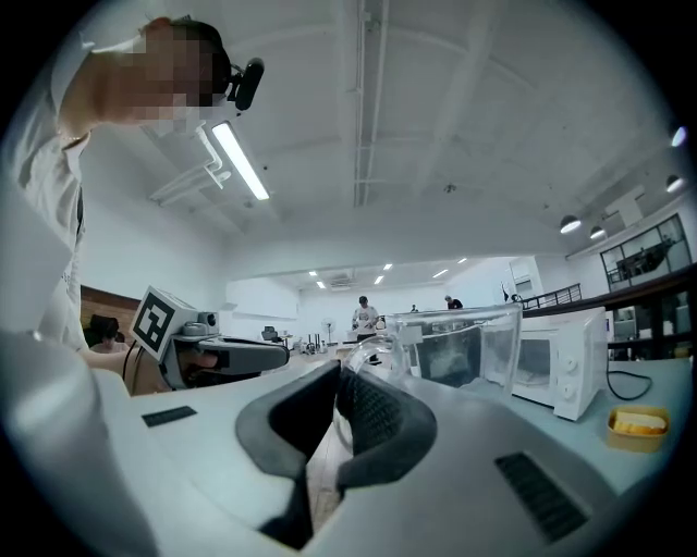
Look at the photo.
Relative to the camera, is the spot at (246,177) farther off than the spot at (317,188)? (Y/N)
N
What's the distance to the spot at (369,177) from the camera position (centimeters)?
About 252 centimeters
How far is the spot at (391,200) from me, looking through this camera (centimeters)?
About 322 centimeters
What's the depth to the spot at (309,211) (centimeters)?
About 323 centimeters
What is the distance between the camera and the spot at (405,150) (centimeters)?
About 210 centimeters
